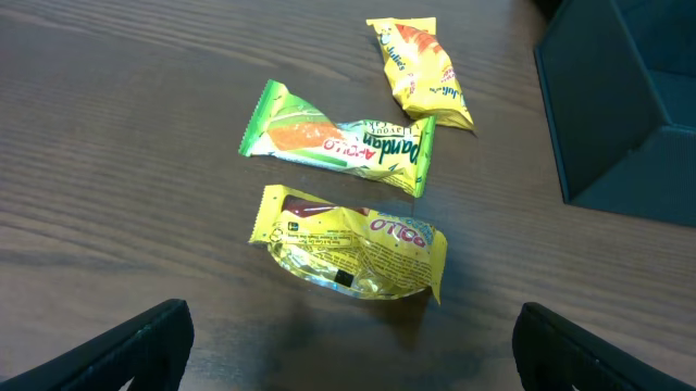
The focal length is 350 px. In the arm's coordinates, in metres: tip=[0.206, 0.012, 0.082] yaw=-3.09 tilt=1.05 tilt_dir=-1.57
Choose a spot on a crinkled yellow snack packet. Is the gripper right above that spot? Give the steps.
Crinkled yellow snack packet: pixel (353, 244)
Spot straight below the gripper: (328, 370)
Gap right in the picture ≈ 0.010 m
Gap up in the picture ≈ 0.059 m
Picture right, in the arm's axes = (cos(yaw), sin(yaw)) = (cos(-3.09), sin(-3.09)) = (-0.999, -0.052)
Picture up, in the arm's axes = (-sin(yaw), cos(yaw)) = (0.052, -0.999)
Move = gap right · picture right + gap up · picture up = 0.010 · (-0.999, -0.052) + 0.059 · (0.052, -0.999) = (-0.007, -0.059) m
New position = tip + move = (0.206, 0.012) + (-0.007, -0.059) = (0.199, -0.047) m
Length of the move = √((-0.007)² + (-0.059)²) = 0.059 m
Lined up (within 0.02 m)? 0.059 ≥ 0.02, so no
